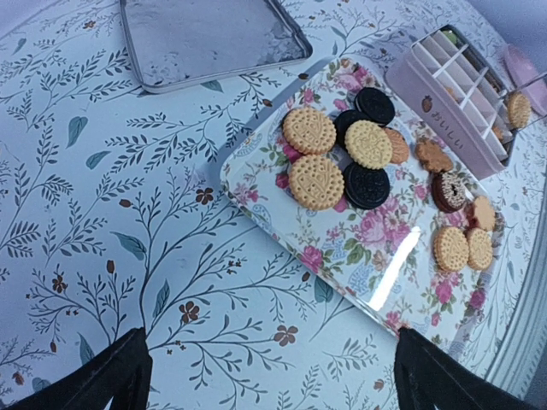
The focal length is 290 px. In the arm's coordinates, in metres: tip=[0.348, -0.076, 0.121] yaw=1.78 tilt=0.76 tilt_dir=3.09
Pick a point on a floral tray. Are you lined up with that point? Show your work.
Floral tray: pixel (373, 255)
Going straight down, the gripper lands at: (234, 314)
Offset right in the picture ≈ 0.120 m
Offset up in the picture ≈ 0.045 m
Picture right, in the arm's axes = (cos(yaw), sin(yaw)) = (cos(1.78), sin(1.78)) = (-0.208, 0.978)
Picture up, in the arm's axes = (-sin(yaw), cos(yaw)) = (-0.978, -0.208)
Move = offset right * picture right + offset up * picture up = 0.120 * (-0.208, 0.978) + 0.045 * (-0.978, -0.208) = (-0.069, 0.108) m
Goal = tip + move = (0.348, -0.076) + (-0.069, 0.108) = (0.279, 0.032) m
Distance to move = sqrt((-0.069)^2 + 0.108^2) = 0.128 m
Lined up (within 0.02 m)? 0.128 >= 0.02, so no
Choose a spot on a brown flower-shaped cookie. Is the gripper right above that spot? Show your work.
Brown flower-shaped cookie: pixel (436, 161)
Going straight down, the gripper lands at: (234, 314)
Offset right in the picture ≈ 0.210 m
Offset up in the picture ≈ 0.143 m
Picture right, in the arm's axes = (cos(yaw), sin(yaw)) = (cos(1.78), sin(1.78)) = (-0.208, 0.978)
Picture up, in the arm's axes = (-sin(yaw), cos(yaw)) = (-0.978, -0.208)
Move = offset right * picture right + offset up * picture up = 0.210 * (-0.208, 0.978) + 0.143 * (-0.978, -0.208) = (-0.184, 0.176) m
Goal = tip + move = (0.348, -0.076) + (-0.184, 0.176) = (0.164, 0.100) m
Distance to move = sqrt((-0.184)^2 + 0.176^2) = 0.255 m
Lined up (within 0.02 m)? 0.255 >= 0.02, so no
